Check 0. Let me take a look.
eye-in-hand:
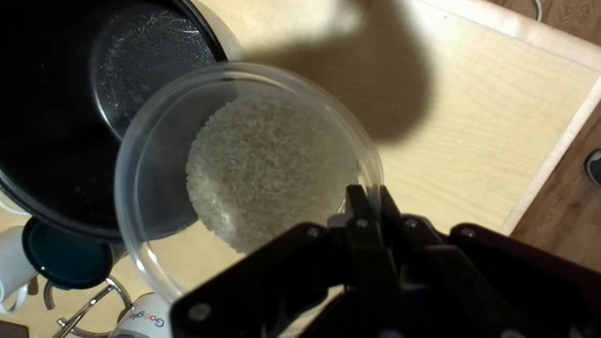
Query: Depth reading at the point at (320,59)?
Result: ~38.9 cm
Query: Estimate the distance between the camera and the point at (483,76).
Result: ~38.6 cm
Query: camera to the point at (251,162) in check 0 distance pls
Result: ~19.7 cm
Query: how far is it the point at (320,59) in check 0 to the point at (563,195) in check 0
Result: ~128.6 cm
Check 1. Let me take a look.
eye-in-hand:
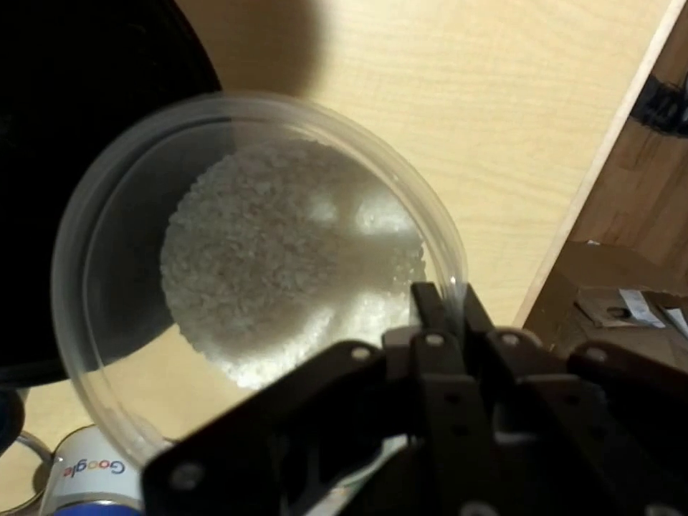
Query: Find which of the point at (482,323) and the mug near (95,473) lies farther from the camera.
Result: The mug near (95,473)
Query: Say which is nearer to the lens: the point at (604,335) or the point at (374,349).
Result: The point at (374,349)
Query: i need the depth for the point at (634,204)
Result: ~174.2 cm
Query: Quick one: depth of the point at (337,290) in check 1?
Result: ~19.5 cm
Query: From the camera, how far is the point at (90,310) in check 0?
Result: ~53.0 cm
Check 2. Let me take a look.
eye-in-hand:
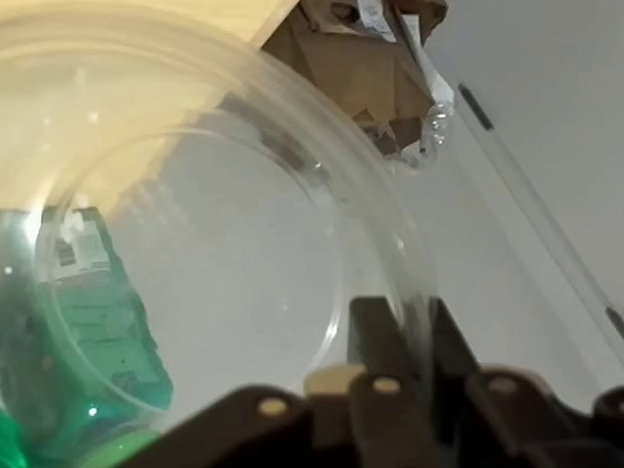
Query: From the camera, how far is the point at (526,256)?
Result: ~221.5 cm
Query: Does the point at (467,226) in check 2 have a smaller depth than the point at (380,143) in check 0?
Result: Nope
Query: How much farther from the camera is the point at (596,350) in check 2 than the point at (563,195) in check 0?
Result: 83.1 cm
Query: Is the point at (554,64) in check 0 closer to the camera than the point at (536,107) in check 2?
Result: Yep
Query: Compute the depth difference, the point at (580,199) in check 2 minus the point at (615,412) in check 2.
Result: ~200.5 cm
